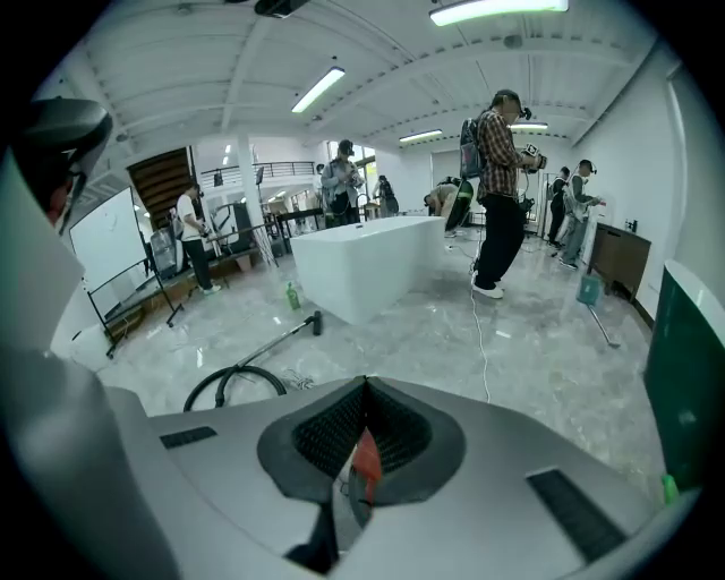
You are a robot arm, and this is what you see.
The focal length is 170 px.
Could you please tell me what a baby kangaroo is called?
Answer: A baby kangaroo is called a joey.
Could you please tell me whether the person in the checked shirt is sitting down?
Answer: No, the person in the checked shirt is standing.
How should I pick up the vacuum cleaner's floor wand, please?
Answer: Grip the tube, keeping the hose untangled.
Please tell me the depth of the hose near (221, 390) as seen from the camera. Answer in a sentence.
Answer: Judging by eye, the hose near (221, 390) is 0.68 metres from the camera.
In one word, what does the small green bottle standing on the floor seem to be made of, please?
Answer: Plastic
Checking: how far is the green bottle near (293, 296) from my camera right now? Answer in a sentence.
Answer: From the viewpoint of this photo, the green bottle near (293, 296) is 1.42 metres away.
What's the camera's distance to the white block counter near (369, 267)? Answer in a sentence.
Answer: Measured from the camera, the white block counter near (369, 267) is 1.06 metres away.
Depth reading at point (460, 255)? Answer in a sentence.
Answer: The distance between the lens and point (460, 255) is 2.35 metres.
